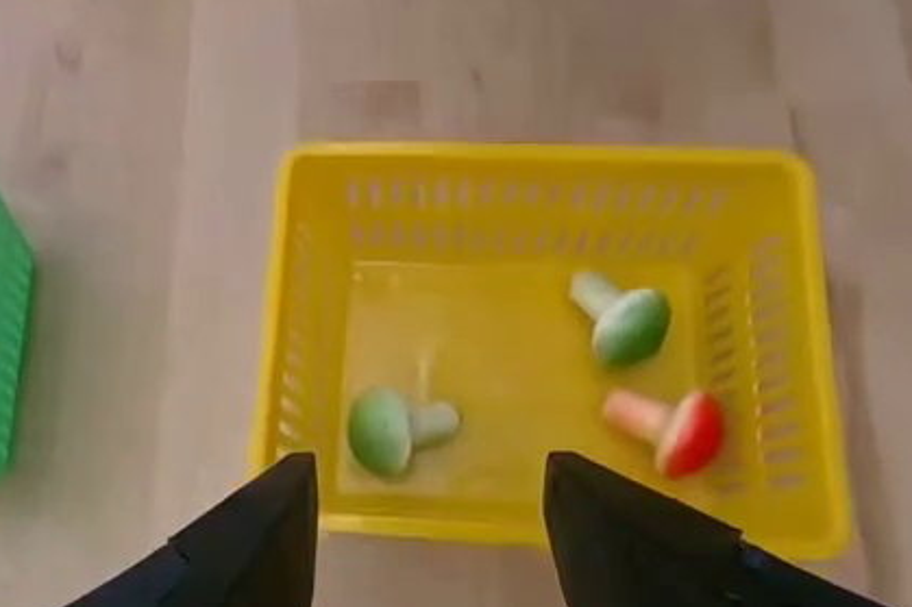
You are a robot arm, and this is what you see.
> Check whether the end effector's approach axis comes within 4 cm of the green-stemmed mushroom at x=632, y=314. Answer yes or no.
No
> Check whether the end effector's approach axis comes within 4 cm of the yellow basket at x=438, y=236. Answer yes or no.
Yes
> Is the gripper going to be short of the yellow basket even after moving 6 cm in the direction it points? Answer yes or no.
Yes
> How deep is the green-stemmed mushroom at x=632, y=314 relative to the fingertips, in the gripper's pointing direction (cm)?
11.5
